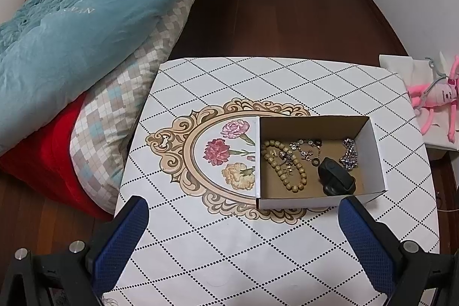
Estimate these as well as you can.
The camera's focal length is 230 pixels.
- Quick one: tapping the pink plush toy to move it nearer the jewelry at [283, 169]. right or left side, as seen in the image?
- Right
- Turn this photo 90° to the right: does the pink plush toy end up below or above the jewelry?
- Below
